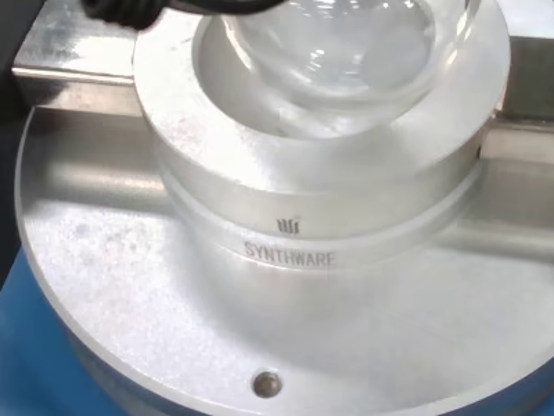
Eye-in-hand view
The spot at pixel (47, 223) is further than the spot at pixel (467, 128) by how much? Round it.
0.03 m
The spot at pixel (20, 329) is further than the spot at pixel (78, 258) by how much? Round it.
0.03 m
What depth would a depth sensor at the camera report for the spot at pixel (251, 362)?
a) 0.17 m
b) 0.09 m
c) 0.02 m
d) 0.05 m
a) 0.17 m
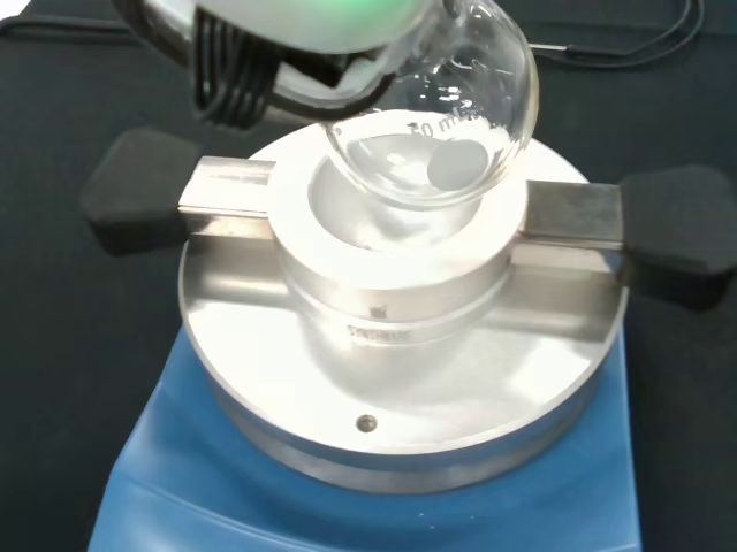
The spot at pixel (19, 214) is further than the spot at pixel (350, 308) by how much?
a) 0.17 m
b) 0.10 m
a) 0.17 m
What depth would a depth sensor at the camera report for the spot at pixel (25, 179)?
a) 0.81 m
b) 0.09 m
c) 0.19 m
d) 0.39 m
d) 0.39 m
